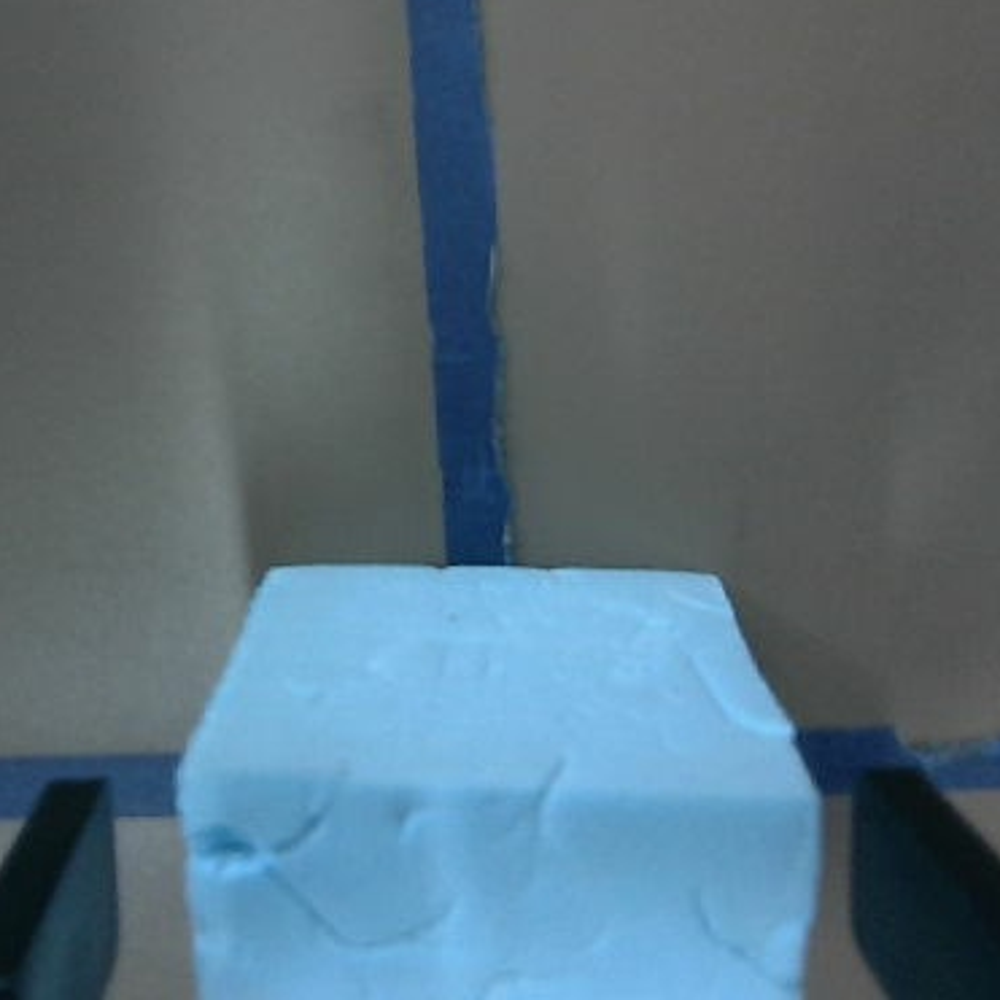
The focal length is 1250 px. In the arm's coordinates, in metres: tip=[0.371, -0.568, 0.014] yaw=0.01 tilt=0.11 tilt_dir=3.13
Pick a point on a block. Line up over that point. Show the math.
Block: at (470, 783)
Where the gripper would land: (479, 747)
Offset right in the picture ≈ 0.002 m
Offset up in the picture ≈ 0.024 m, after correcting for the viewing angle (in raw pixels, the point is below the landing spot)
Picture right, in the arm's axes = (cos(yaw), sin(yaw)) = (cos(0.01), sin(0.01)) = (1.000, 0.010)
Picture up, in the arm's axes = (-sin(yaw), cos(yaw)) = (-0.010, 1.000)
Move = offset right × picture right + offset up × picture up = 0.002 × (1.000, 0.010) + 0.024 × (-0.010, 1.000) = (0.002, 0.024) m
Goal = tip + move = (0.371, -0.568) + (0.002, 0.024) = (0.373, -0.544) m
Length of the move = √(0.002² + 0.024²) = 0.024 m
Lined up to begin with (within 0.02 m)? 0.024 ≥ 0.02, so no
